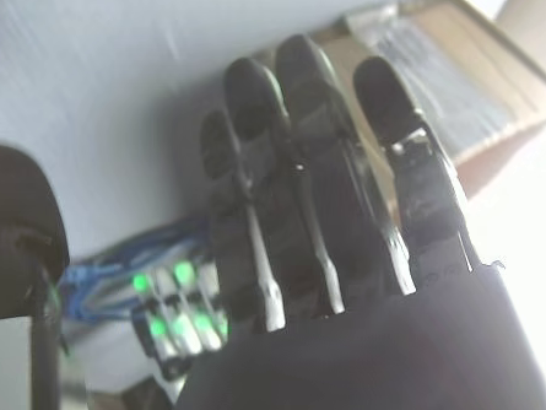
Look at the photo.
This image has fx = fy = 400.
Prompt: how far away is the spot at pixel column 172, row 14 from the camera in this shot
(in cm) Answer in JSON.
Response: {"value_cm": 20.9}

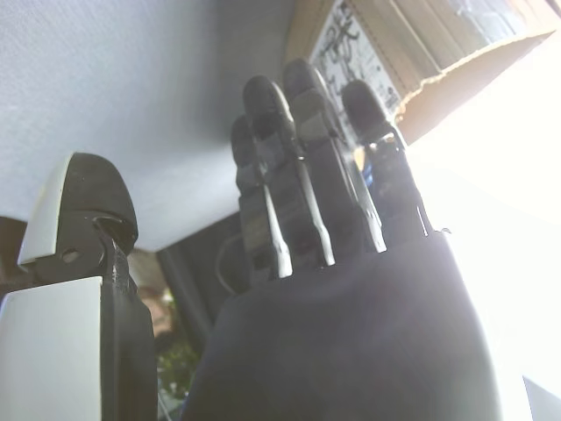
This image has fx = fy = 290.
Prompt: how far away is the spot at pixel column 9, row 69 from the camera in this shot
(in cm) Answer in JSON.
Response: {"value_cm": 17.1}

